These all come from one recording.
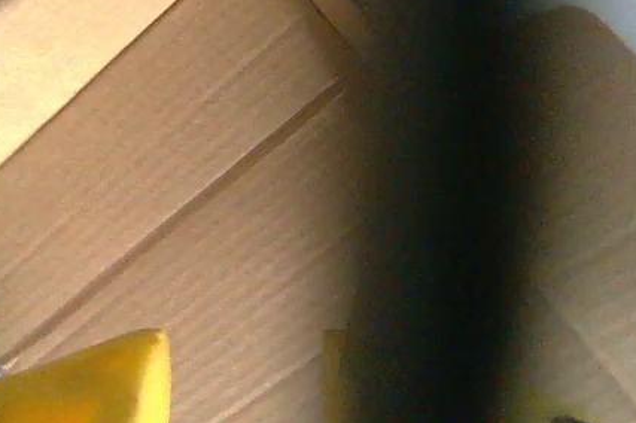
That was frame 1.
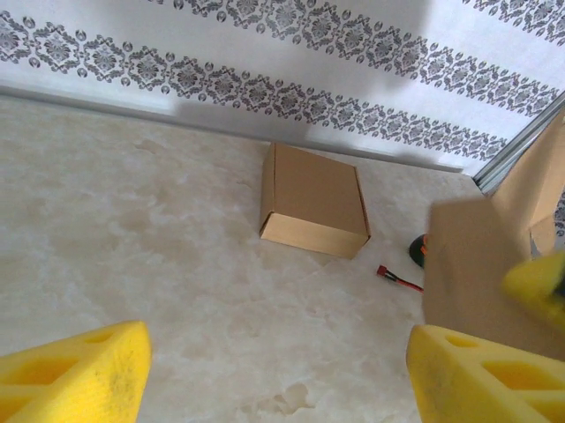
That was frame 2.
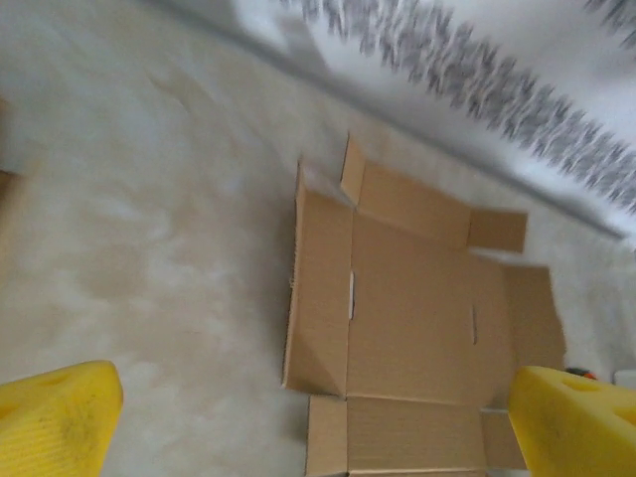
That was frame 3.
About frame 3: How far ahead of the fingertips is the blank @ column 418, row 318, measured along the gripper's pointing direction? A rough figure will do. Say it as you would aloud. Two hundred ten millimetres.
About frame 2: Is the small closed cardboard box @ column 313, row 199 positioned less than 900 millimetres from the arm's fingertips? Yes.
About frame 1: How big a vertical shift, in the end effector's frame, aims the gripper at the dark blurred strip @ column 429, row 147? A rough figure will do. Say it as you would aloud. Up: six millimetres.
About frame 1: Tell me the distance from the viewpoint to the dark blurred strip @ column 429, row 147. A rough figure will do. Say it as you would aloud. One hundred forty-six millimetres.
